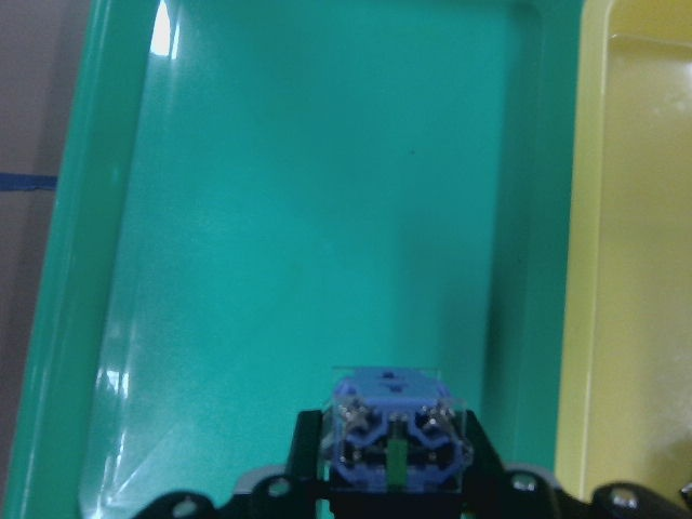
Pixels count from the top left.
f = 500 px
**Question:** Please tell me the depth of the spot at pixel x=57, y=295 as seen from the camera.
a) 22.5 cm
b) 39.6 cm
**Answer:** a

**Question:** At what distance from the camera does the spot at pixel x=674, y=234 appear?
a) 6.6 cm
b) 27.1 cm
c) 16.9 cm
d) 10.6 cm
**Answer:** b

**Question:** Please give distance of the spot at pixel x=518, y=276 from the spot at pixel x=271, y=21.
a) 36.6 cm
b) 9.6 cm
c) 18.8 cm
**Answer:** c

**Question:** Give the depth of the spot at pixel x=585, y=41 relative to the camera.
a) 116.6 cm
b) 24.5 cm
c) 53.5 cm
**Answer:** b

